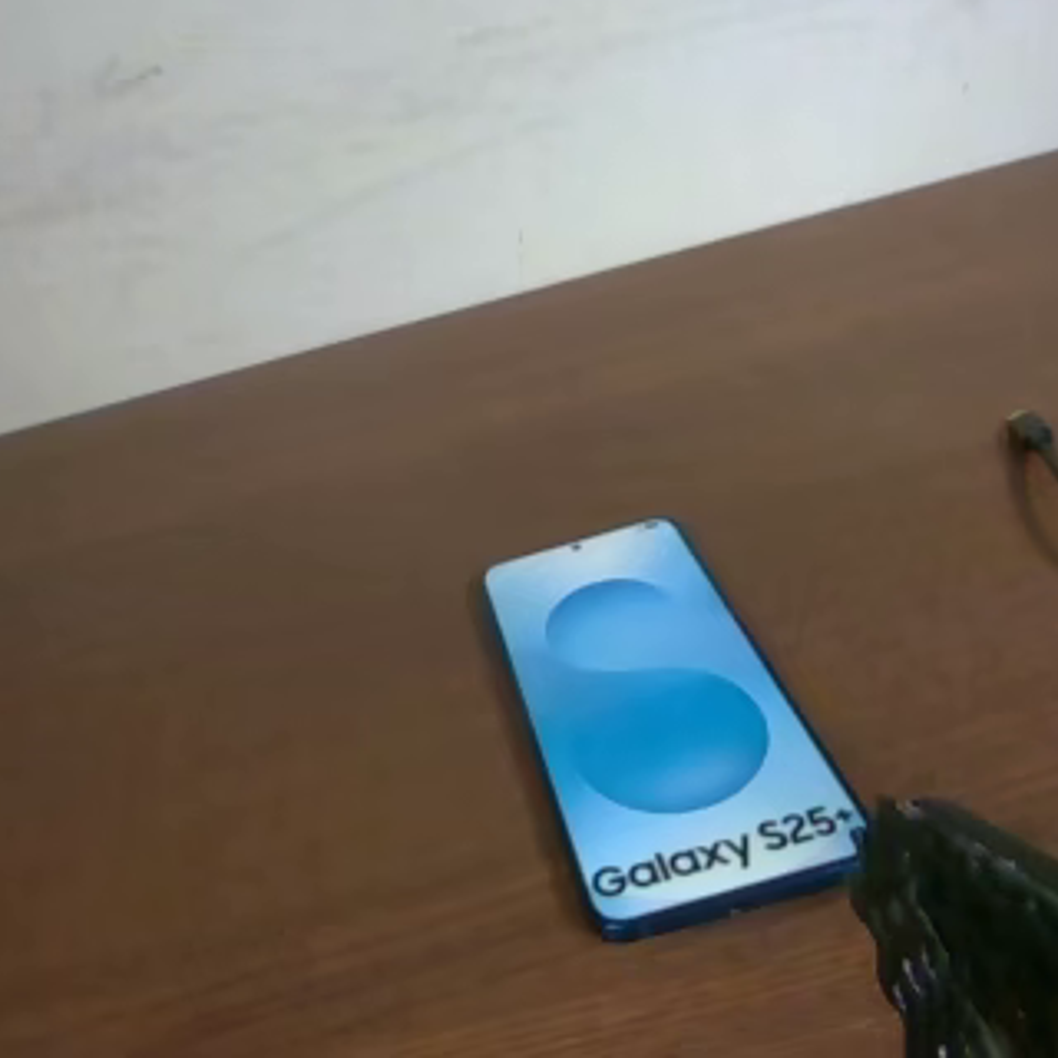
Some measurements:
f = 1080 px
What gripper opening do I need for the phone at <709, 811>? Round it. Close to 7 cm.
